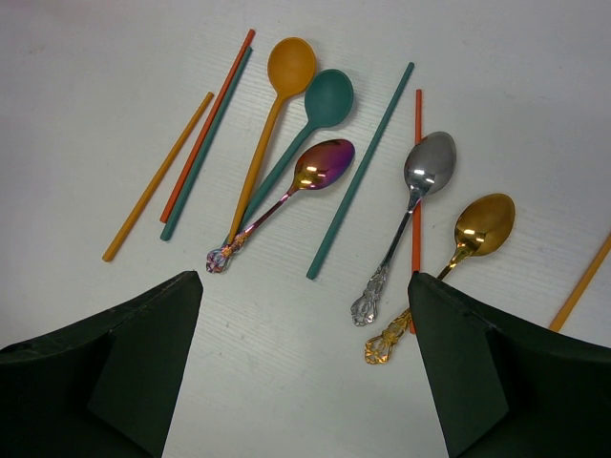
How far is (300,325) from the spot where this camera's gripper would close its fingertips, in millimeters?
174

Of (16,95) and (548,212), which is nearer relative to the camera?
(548,212)

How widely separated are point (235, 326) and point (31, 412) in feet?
0.896

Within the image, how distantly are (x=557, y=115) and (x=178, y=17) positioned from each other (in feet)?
1.072

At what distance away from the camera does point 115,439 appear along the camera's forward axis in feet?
0.280

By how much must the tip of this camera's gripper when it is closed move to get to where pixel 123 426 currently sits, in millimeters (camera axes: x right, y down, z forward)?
(-43, 27, -60)

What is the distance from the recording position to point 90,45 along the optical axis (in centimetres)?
36.8

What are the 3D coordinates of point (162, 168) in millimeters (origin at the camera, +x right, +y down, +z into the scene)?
(-127, -54, 343)

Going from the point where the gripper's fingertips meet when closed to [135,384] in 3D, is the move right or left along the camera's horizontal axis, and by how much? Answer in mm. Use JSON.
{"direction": "left", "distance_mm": 42}

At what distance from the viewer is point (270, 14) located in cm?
32.0

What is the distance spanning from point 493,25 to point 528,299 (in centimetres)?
20.3

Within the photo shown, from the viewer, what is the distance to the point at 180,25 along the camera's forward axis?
342 millimetres

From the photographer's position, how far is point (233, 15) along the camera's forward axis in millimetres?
329

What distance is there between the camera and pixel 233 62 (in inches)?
12.89

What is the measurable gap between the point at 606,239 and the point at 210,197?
304 mm

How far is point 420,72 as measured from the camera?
0.289 meters

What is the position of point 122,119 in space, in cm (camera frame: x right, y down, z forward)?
(-17.2, -10.3, 35.8)

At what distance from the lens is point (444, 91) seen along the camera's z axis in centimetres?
28.5

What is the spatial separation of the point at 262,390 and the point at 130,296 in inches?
5.99

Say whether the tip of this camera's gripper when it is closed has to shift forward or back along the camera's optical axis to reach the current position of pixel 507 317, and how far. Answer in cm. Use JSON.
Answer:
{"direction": "back", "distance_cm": 5.6}

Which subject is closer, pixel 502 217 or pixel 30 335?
pixel 502 217

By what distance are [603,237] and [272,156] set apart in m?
0.251

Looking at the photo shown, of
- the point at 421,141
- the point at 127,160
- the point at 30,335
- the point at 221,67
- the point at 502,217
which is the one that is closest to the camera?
the point at 502,217

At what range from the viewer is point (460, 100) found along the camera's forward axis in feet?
0.924

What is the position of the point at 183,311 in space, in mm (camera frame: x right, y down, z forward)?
(-41, 29, 130)

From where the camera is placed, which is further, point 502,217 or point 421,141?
point 421,141

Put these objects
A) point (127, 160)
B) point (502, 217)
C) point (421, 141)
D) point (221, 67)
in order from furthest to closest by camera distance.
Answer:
point (127, 160), point (221, 67), point (421, 141), point (502, 217)
